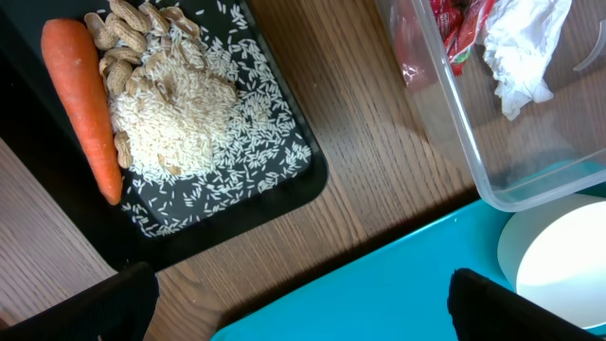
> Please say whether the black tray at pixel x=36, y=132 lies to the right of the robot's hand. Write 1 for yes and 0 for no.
0
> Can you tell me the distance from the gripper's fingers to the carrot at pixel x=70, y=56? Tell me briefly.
roughly 214 mm
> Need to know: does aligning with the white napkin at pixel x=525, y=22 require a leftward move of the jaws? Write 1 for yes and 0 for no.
0
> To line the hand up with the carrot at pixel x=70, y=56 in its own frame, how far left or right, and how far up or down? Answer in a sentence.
Go 152 mm left and 52 mm up.
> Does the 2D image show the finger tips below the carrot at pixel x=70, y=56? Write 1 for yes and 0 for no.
1.
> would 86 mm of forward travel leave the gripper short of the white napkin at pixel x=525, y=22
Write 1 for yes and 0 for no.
1
